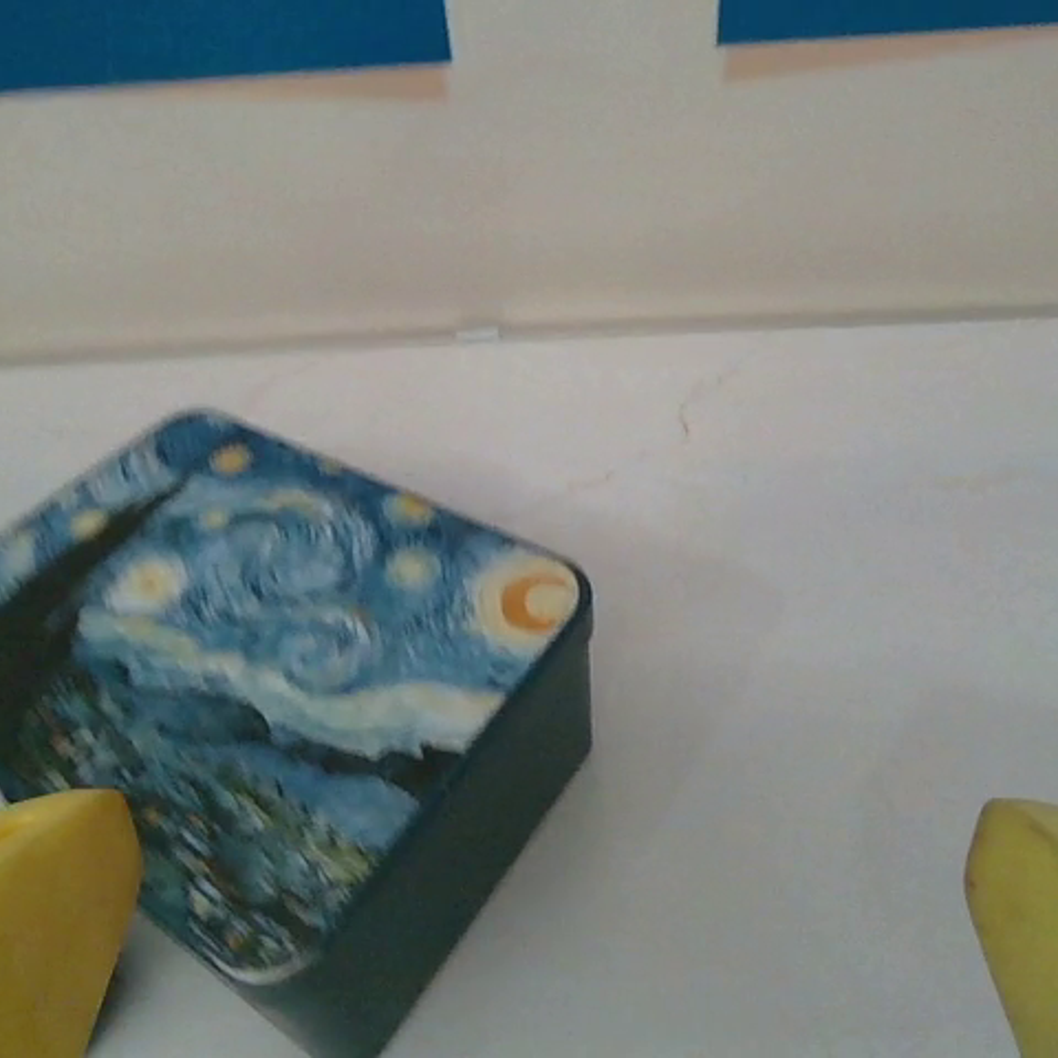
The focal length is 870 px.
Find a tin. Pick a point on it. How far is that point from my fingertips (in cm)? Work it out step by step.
Where the fingertips would meet: pixel (554, 839), depth: about 9.4 cm
Tin: pixel (261, 662), depth: about 22.5 cm
Forward = object depth - fingertip depth = 22.5 - 9.4 = 13.1 cm
Right of the fingertips: about -7.4 cm
Down from the fingertips: about 0.2 cm
Distance = sqrt(forward^2 + right^2 + down^2) = sqrt(13.1^2 + (-7.4)^2 + 0.2^2) = 15.0 cm
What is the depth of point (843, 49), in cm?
40.0
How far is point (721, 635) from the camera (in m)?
0.315
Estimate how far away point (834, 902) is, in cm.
24.5
